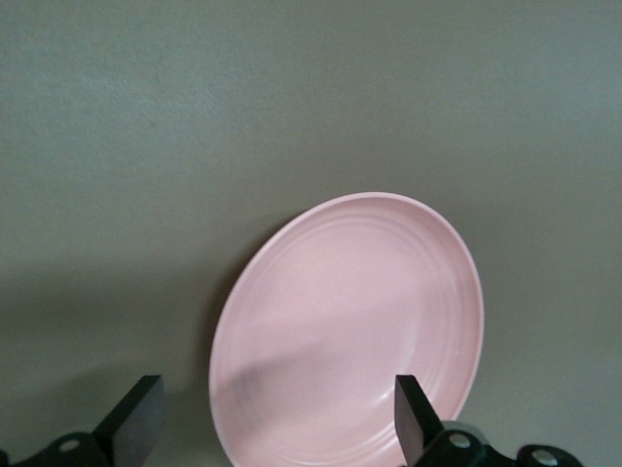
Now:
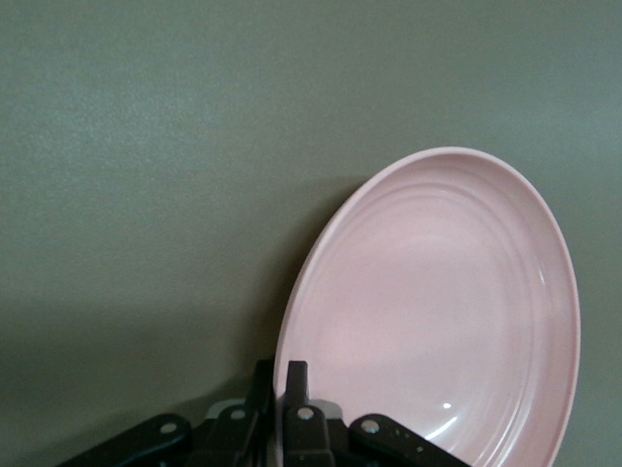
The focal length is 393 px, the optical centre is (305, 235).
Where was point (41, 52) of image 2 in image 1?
[81, 153]
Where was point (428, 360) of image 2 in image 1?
[375, 345]
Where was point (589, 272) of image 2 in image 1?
[523, 266]
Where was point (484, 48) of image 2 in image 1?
[431, 89]
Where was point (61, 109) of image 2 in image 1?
[97, 192]
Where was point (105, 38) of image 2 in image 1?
[123, 135]
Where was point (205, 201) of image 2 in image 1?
[201, 244]
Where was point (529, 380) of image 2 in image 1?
[458, 357]
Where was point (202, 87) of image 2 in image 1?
[195, 160]
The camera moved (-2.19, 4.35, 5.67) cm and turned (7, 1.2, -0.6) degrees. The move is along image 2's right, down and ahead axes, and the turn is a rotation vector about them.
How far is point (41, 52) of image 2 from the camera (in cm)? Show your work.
Same point in image 1: (81, 153)
Lens distortion: small
Corrected for the turn = (81, 153) rotated by (-7, -1.2, 0.6) degrees = (75, 199)
Parallax in y = 199 - 52 = 147 px
Pixels from centre = 199 - 235 = -36 px
Depth = (focal length * move down - pixels from centre * move ahead) / parallax = (393 * 4.35 - (-36) * 5.67) / 147 = (1709.55 - (-204.12)) / 147 = 1913.67 / 147 = 13.0 cm
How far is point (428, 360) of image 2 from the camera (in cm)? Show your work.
Same point in image 1: (375, 345)
Lens distortion: small
Corrected for the turn = (375, 345) rotated by (-7, -1.2, 0.6) degrees = (368, 399)
Parallax in x = 368 - 428 = -60 px
Pixels from centre = 368 - 305 = 63 px
Depth = (focal length * move right - pixels from centre * move ahead) / parallax = (393 * (-2.19) - 63 * 5.67) / (-60) = (-860.67 - 357.21) / (-60) = -1217.88 / (-60) = 20.3 cm
